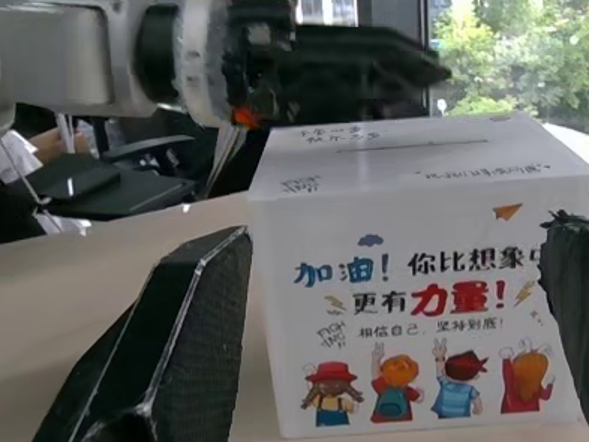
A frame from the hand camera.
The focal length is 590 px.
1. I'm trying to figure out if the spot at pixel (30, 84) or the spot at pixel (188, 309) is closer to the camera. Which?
The closer one is the spot at pixel (188, 309).
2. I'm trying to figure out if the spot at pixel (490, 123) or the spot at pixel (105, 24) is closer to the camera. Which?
The closer one is the spot at pixel (105, 24).
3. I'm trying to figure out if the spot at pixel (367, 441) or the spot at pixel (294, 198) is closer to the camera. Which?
The closer one is the spot at pixel (294, 198).
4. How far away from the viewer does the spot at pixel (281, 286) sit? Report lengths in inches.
Somewhere near 11.0 inches.
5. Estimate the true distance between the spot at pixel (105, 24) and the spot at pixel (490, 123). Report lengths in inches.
Just about 8.2 inches.
